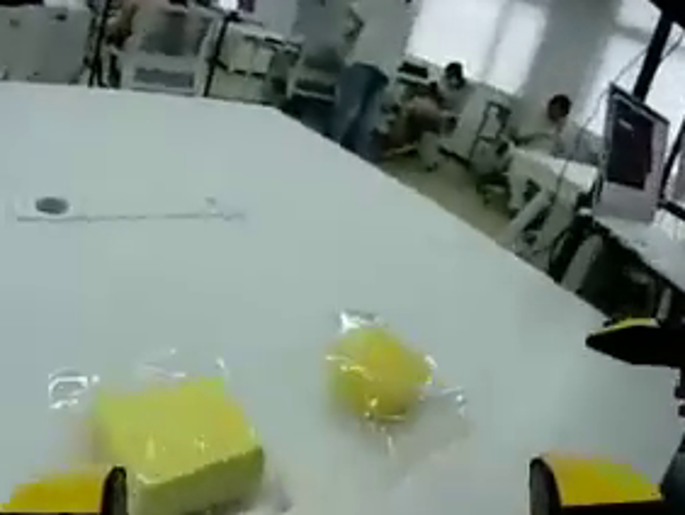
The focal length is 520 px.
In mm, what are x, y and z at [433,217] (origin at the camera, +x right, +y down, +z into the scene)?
(163, -71, 908)

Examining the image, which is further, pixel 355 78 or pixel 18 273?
pixel 355 78

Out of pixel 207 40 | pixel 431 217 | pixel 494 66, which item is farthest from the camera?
pixel 494 66

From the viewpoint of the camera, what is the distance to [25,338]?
33.1cm

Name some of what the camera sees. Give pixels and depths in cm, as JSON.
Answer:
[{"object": "square block", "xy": [173, 448], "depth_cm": 25.6}, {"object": "small round port", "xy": [47, 205], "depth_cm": 50.7}, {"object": "rounder block", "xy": [380, 365], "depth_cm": 39.6}]

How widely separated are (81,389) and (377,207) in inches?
24.15

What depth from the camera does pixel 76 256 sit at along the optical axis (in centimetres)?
44.6

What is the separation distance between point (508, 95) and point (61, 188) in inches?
190.41

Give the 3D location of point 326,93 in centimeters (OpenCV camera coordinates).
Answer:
(-12.3, -130.3, 396.0)

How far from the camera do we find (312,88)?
392.8 centimetres

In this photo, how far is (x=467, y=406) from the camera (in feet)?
1.455

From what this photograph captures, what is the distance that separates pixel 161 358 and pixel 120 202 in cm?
27.3

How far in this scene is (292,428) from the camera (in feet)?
1.172

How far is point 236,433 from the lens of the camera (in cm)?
28.4

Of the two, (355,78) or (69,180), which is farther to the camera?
(355,78)

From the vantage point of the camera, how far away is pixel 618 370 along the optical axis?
1.953 ft

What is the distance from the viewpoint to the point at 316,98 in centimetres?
395.8

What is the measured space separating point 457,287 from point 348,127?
11.117 ft
